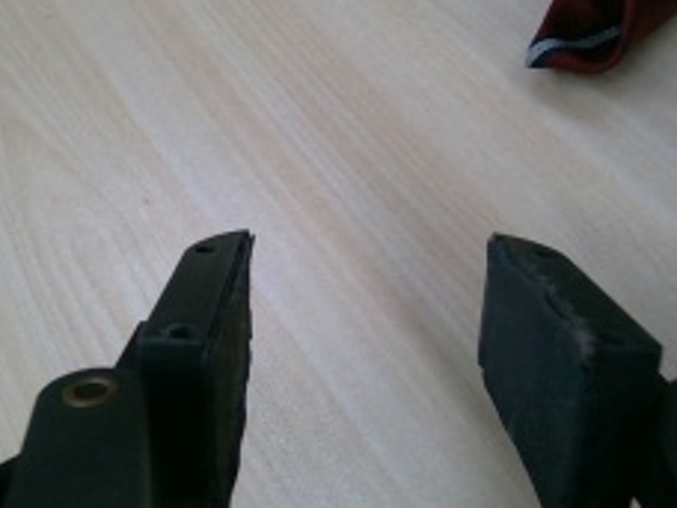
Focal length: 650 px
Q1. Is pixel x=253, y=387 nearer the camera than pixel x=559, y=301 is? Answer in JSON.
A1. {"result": false}

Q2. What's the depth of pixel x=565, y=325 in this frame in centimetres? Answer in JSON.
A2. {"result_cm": 8}

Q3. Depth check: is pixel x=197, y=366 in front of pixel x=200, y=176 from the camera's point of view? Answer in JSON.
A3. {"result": true}

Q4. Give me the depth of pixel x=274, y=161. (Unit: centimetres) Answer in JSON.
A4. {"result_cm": 17}

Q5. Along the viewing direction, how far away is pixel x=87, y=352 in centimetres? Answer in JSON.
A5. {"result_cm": 18}

